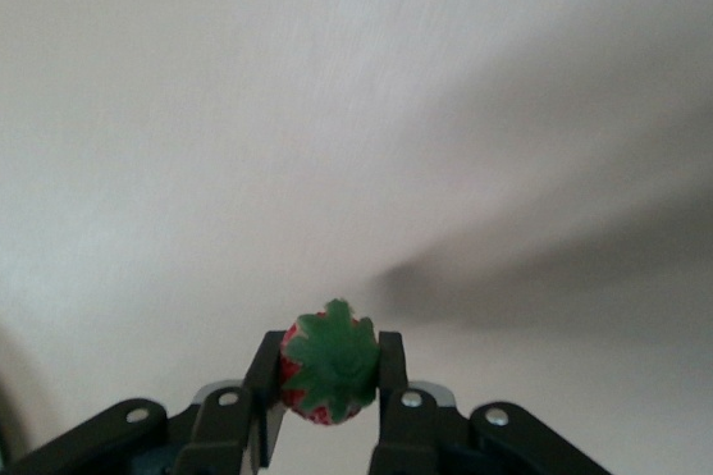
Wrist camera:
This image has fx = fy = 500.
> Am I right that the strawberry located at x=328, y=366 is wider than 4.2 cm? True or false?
false
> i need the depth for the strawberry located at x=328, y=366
13.7 cm
